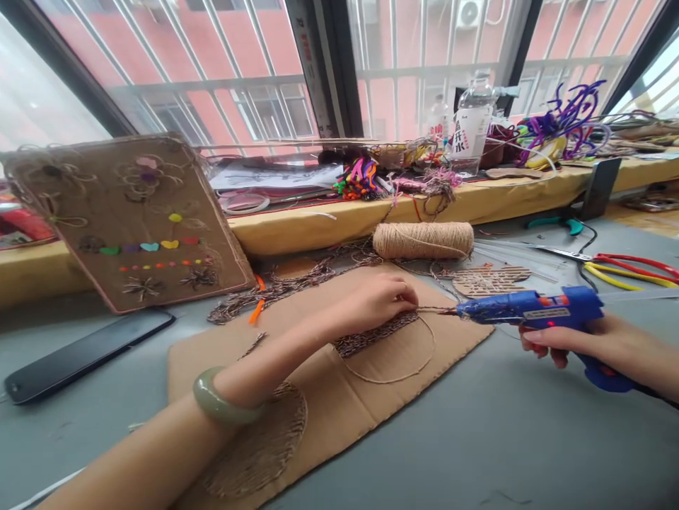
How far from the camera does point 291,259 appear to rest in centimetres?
45.3

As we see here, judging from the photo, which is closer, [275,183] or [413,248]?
[413,248]

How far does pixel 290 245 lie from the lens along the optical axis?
43.1 centimetres

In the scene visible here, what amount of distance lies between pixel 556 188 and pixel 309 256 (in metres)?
0.539

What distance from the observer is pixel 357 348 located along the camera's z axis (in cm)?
25.1

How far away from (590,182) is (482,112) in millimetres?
290

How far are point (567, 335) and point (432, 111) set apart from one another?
0.852 metres

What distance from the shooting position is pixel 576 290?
5.51 inches

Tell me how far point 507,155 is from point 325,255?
58.3cm

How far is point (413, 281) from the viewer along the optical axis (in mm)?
336

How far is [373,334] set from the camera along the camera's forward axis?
261 millimetres

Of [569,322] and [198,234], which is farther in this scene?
[198,234]

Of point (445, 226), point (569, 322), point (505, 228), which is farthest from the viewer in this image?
point (505, 228)

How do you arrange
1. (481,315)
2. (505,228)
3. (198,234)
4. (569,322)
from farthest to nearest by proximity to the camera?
(505,228)
(198,234)
(481,315)
(569,322)

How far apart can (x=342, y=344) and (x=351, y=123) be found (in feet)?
3.074

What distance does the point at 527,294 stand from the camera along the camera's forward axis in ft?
0.526

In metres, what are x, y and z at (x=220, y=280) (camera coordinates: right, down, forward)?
(-0.190, 0.055, 0.394)

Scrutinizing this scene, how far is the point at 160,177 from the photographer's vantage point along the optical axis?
0.348m

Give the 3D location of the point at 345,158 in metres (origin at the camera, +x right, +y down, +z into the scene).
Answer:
(0.019, -0.377, 0.661)

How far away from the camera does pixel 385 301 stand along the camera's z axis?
232 mm

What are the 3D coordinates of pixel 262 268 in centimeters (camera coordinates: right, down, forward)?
(-14.2, 3.4, 44.7)

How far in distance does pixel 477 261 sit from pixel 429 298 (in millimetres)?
145

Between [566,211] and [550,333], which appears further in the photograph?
[566,211]
